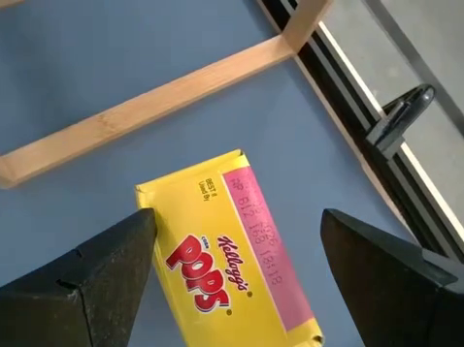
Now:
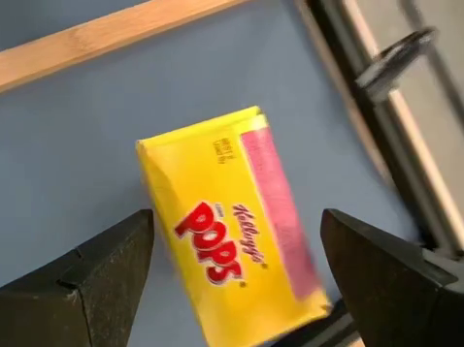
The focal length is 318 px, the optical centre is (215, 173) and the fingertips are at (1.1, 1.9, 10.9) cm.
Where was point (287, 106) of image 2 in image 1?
[297, 164]
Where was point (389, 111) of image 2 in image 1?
[402, 165]
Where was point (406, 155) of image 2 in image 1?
[423, 206]
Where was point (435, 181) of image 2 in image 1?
[454, 226]
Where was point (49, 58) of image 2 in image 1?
[80, 142]
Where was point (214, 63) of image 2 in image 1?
[226, 132]
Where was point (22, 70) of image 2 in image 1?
[57, 154]
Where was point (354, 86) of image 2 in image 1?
[365, 143]
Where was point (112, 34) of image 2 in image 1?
[135, 115]
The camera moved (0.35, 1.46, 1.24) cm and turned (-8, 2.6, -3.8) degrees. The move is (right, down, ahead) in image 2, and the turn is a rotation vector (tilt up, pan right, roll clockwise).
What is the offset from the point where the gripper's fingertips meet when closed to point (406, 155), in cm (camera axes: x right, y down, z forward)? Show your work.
In image 1: (423, 206)
Lens distortion: small
With the camera's turn undone = (423, 206) rotated by (8, -2.6, 3.8) degrees = (400, 174)
Disparity in y = 174 - 155 = 19 px
Pixels from centre = 174 - 173 = 1 px
Depth = (focal length · move down - pixels from centre · move ahead) / disparity = (318 · 1.46 - 1 · 1.24) / 19 = (464.28 - 1.24) / 19 = 463.04 / 19 = 24.4 cm
Right of the camera = (x - centre x) · depth / focal length = (406 - 215) · 24.4 / 318 = 14.7 cm
Down from the camera = (y - centre y) · depth / focal length = (155 - 173) · 24.4 / 318 = -1.4 cm
Offset = (right, down, depth) - fingertips = (14.7, -1.4, 24.4) - (1.1, 1.9, 10.9) = (13.6, -3.3, 13.5) cm
Between the fingers? no
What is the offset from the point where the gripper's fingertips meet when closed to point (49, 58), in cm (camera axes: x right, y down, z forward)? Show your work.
In image 1: (80, 142)
Lens distortion: small
With the camera's turn undone = (80, 142) rotated by (8, -2.6, 3.8) degrees = (63, 85)
Disparity in y = 85 - 58 = 27 px
Pixels from centre = 85 - 173 = -88 px
Depth = (focal length · move down - pixels from centre · move ahead) / disparity = (318 · 1.46 - (-88) · 1.24) / 27 = (464.28 - (-109.12)) / 27 = 573.4 / 27 = 21.2 cm
Right of the camera = (x - centre x) · depth / focal length = (49 - 215) · 21.2 / 318 = -11.1 cm
Down from the camera = (y - centre y) · depth / focal length = (58 - 173) · 21.2 / 318 = -7.7 cm
Offset = (right, down, depth) - fingertips = (-11.1, -7.7, 21.2) - (1.1, 1.9, 10.9) = (-12.2, -9.6, 10.3) cm
Between the fingers? no
